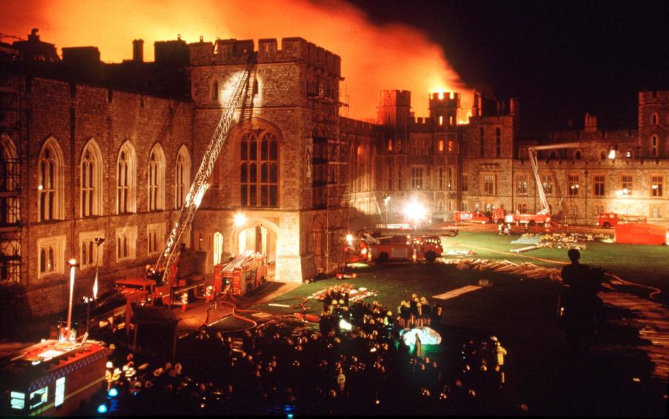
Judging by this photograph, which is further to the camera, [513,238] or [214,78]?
[513,238]

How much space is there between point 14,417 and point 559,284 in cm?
2354

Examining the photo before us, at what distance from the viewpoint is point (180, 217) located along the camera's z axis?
2872cm

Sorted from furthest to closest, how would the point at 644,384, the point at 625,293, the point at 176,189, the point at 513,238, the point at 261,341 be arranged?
the point at 513,238
the point at 176,189
the point at 625,293
the point at 261,341
the point at 644,384

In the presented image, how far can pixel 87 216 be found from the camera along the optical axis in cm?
2531

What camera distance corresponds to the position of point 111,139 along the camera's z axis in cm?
2641

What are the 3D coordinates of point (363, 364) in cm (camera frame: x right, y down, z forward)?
(72, 386, 1559)

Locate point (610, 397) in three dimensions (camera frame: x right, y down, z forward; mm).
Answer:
(6119, 4177, 13859)

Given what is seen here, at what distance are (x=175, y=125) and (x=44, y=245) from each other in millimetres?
9826

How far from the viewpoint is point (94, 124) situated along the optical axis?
25.4 metres

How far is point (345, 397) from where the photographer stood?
543 inches

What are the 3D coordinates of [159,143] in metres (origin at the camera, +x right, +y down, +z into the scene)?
(-8.33, -3.13, 29.80)

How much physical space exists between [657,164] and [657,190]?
7.84 feet

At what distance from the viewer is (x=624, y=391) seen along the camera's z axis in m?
14.4

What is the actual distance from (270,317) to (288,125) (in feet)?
37.6

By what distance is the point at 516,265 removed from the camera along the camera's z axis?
34.4 metres

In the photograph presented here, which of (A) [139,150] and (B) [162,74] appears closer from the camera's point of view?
(A) [139,150]

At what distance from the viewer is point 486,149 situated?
6588 cm

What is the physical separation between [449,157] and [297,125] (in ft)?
117

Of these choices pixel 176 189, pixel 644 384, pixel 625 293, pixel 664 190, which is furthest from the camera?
pixel 664 190

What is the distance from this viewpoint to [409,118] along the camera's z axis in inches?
2451

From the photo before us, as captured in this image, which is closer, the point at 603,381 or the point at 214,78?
the point at 603,381

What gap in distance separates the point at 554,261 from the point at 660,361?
2023cm
